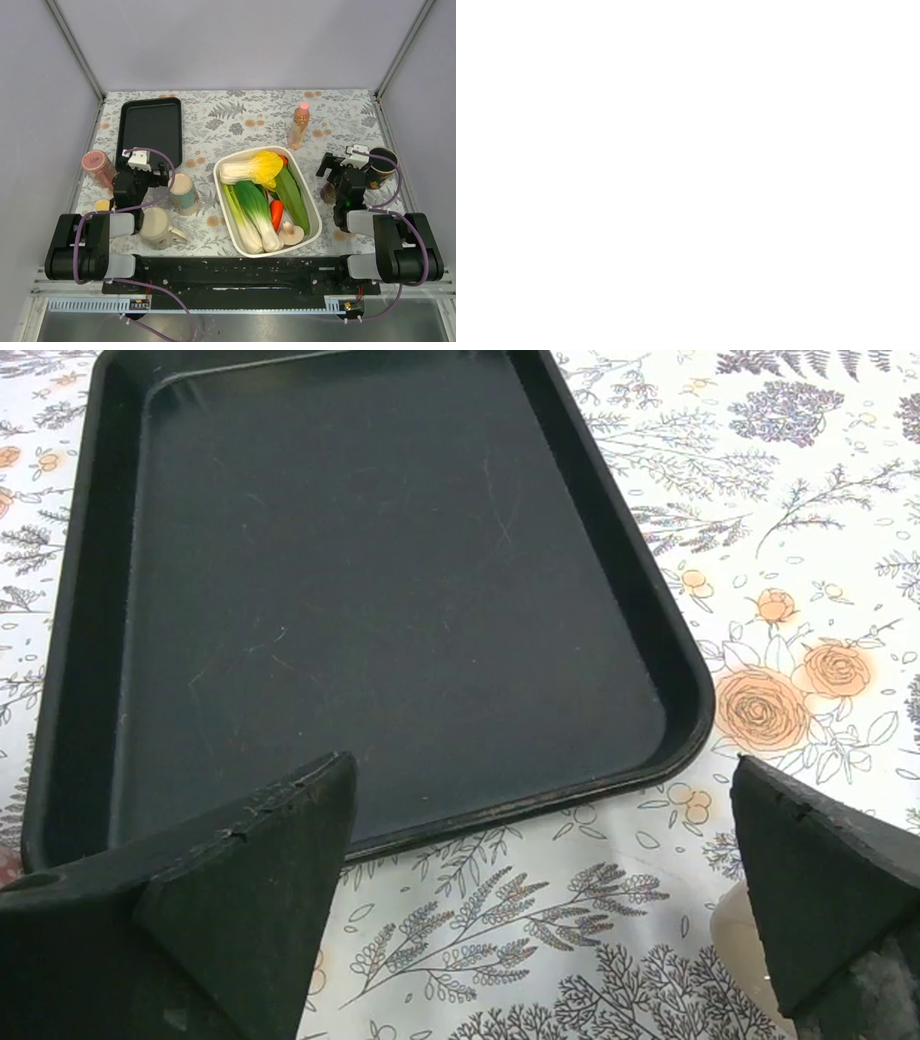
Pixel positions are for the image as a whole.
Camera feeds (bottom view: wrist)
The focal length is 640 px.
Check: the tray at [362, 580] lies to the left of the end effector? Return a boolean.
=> true
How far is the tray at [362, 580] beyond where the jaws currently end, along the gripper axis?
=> 5.8 in
